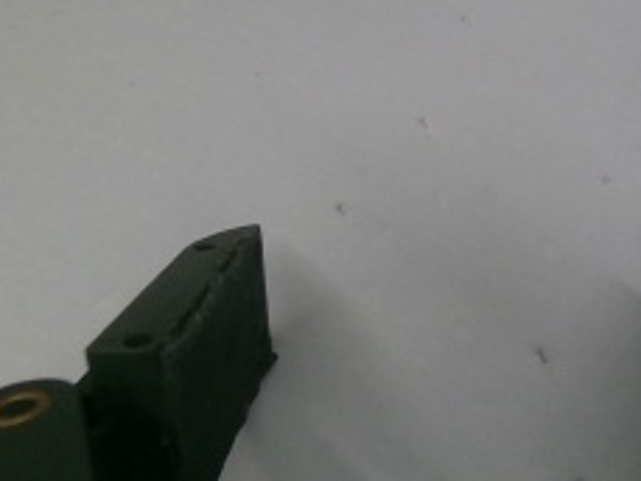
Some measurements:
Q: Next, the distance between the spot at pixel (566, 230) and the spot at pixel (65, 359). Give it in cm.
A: 9.3 centimetres
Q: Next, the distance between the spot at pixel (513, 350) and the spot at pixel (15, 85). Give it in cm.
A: 12.2 centimetres
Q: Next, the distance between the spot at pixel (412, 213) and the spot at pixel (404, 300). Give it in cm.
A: 1.8 centimetres
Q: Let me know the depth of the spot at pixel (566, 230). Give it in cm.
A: 11.2 centimetres
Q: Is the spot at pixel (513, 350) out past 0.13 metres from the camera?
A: no
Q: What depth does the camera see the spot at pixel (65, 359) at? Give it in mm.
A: 113 millimetres
